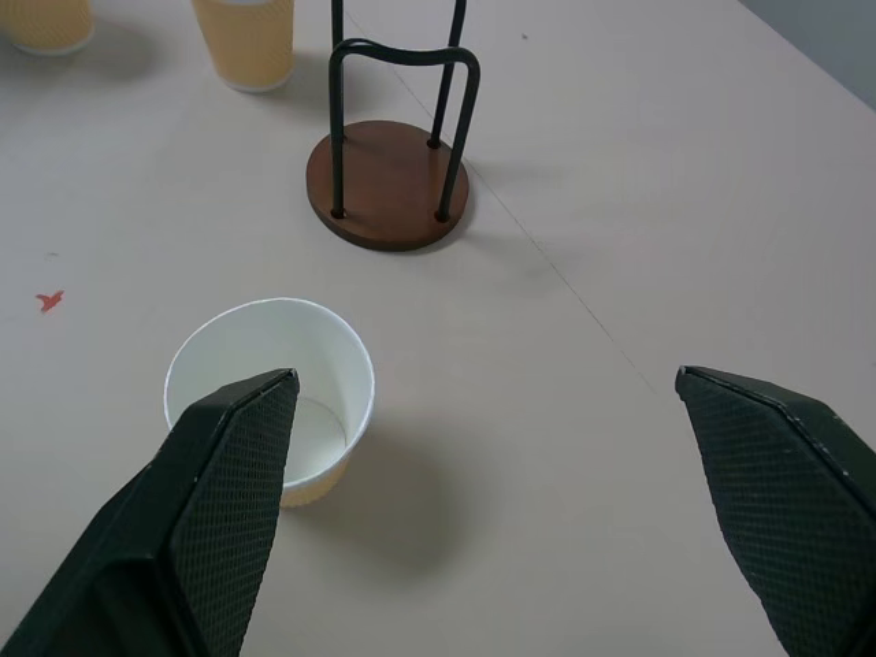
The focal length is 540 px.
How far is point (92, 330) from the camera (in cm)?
27.5
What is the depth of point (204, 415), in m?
0.07
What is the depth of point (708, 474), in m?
0.09
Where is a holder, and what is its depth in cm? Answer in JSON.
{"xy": [388, 185], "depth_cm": 34.9}
